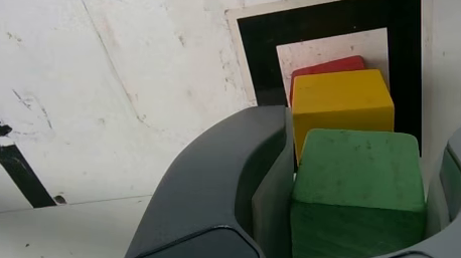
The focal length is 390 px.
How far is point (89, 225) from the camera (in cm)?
30.8
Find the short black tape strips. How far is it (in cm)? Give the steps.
Pixel: (1, 155)
Opposite edges: (2, 146), (43, 206)
Size in pixels = √((43 − 2)² + (206 − 146)²) = 73 px
Actual size ≈ 5.4 cm
Depth = focal length × actual size / size in pixels = 390 × 5.4 / 73 = 28.8 cm
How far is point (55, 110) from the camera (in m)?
0.25
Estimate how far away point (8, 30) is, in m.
0.22
